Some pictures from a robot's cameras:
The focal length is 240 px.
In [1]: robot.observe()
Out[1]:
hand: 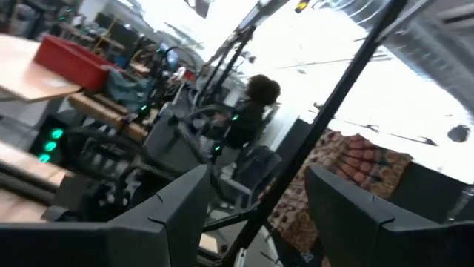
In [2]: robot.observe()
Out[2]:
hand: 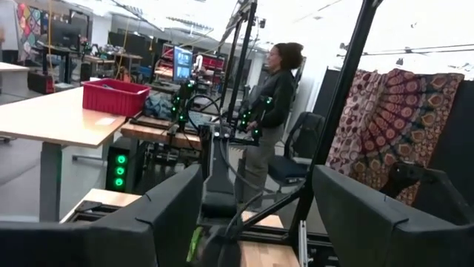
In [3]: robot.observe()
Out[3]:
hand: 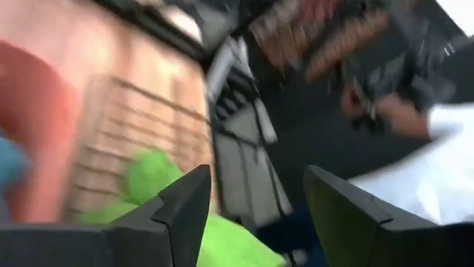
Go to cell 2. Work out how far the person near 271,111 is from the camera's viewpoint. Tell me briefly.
Estimated at 2.08 metres.

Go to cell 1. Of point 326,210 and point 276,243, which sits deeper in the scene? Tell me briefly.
It's point 276,243.

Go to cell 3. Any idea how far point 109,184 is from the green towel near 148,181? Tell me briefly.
I'd say 0.05 metres.

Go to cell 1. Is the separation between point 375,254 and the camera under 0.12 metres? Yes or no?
Yes.

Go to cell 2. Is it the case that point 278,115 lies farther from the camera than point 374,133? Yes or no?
No.

